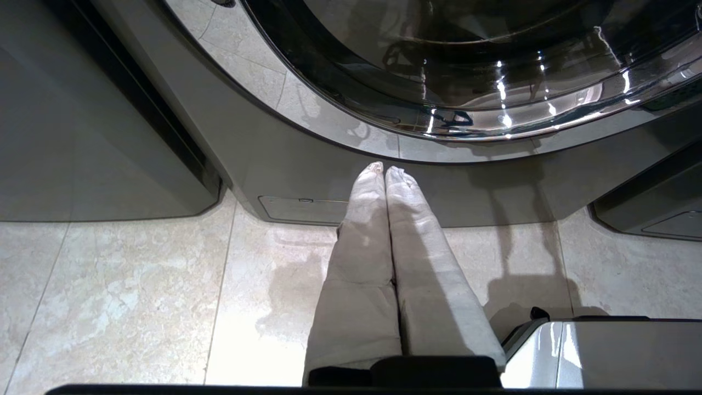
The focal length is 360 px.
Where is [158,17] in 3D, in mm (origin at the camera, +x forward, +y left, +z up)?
(275, 149, 140)

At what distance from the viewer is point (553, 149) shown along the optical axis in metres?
0.397

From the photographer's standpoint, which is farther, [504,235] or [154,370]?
[504,235]

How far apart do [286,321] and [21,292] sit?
20.40 inches

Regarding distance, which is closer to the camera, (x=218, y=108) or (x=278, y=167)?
(x=218, y=108)

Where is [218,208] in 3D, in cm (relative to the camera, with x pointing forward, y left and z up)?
(74.3, 27.8, -1.6)

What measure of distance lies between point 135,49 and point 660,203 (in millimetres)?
777

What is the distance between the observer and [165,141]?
513 mm

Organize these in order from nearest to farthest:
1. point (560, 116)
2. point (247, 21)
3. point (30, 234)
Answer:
1. point (247, 21)
2. point (560, 116)
3. point (30, 234)

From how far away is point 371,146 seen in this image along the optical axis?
40.5 centimetres

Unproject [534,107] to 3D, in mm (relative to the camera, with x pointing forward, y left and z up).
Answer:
(374, -189, 96)

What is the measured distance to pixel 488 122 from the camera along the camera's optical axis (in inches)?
15.06

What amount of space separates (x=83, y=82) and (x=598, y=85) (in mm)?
525

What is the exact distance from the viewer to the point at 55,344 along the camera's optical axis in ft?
2.133

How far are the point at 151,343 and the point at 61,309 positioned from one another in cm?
19.4

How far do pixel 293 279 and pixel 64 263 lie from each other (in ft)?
1.487

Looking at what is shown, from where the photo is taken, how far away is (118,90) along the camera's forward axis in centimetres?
40.9

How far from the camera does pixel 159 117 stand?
48.3 cm

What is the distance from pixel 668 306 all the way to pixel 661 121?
1.577 feet

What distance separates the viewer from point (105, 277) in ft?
2.271

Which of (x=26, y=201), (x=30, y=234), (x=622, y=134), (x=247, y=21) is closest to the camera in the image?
(x=247, y=21)

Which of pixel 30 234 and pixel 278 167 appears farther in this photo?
pixel 30 234

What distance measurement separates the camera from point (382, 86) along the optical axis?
0.355 metres
